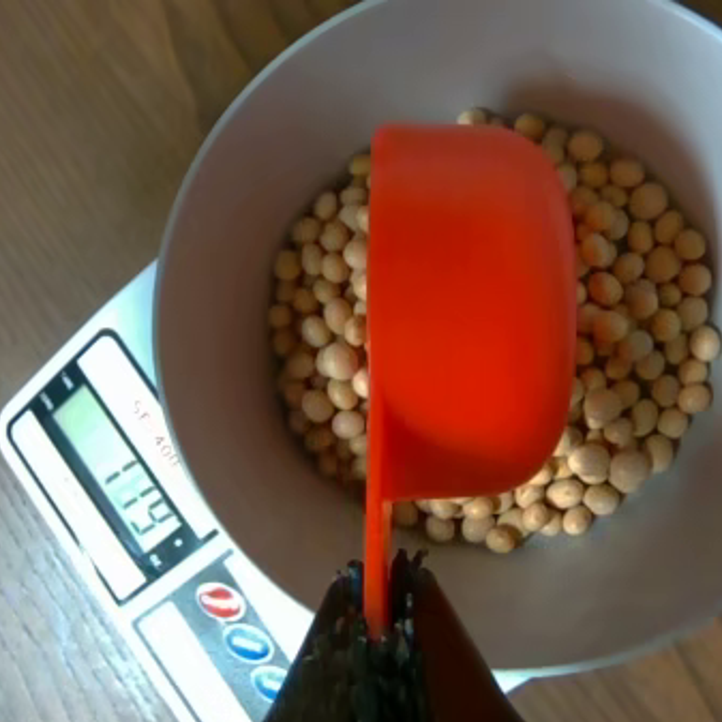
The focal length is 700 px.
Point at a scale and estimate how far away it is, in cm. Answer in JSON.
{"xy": [211, 624], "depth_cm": 20.3}
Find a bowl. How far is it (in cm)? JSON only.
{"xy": [624, 67], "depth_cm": 12.2}
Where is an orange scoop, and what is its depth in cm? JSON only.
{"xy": [472, 238], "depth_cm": 9.0}
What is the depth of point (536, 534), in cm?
15.5
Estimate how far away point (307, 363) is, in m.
0.155
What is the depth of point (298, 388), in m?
0.156
